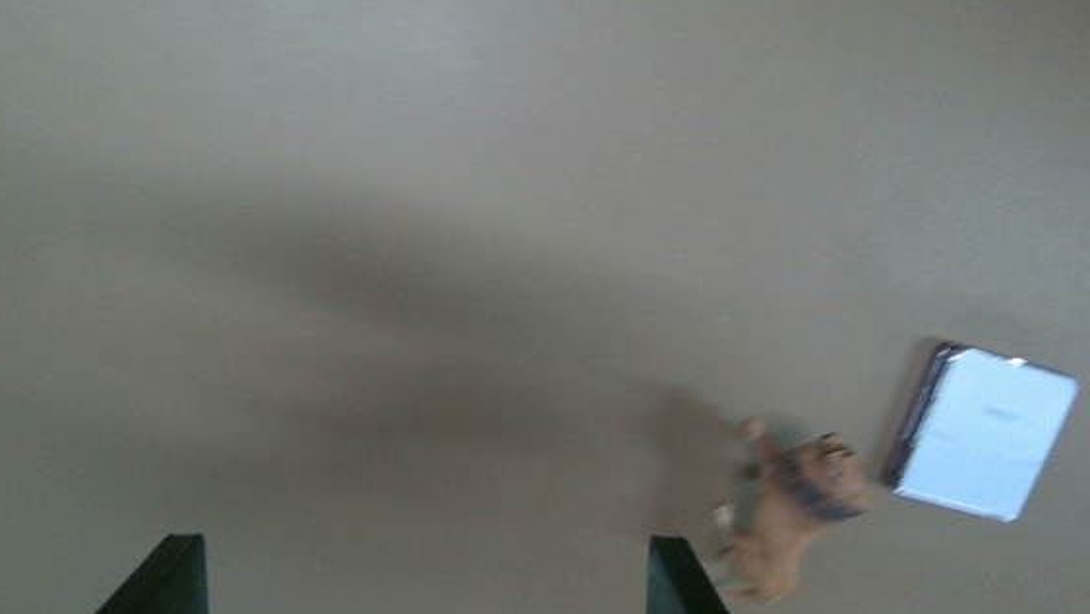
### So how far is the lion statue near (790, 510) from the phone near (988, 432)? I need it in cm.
The direct distance between the lion statue near (790, 510) and the phone near (988, 432) works out to 13.6 cm.

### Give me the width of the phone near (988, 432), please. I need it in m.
To grasp the phone near (988, 432), the gripper must open about 0.081 m.

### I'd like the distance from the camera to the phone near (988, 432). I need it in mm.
Along the camera's viewing axis, the phone near (988, 432) is 391 mm out.

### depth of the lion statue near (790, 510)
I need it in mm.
The distance between the lens and the lion statue near (790, 510) is 343 mm.

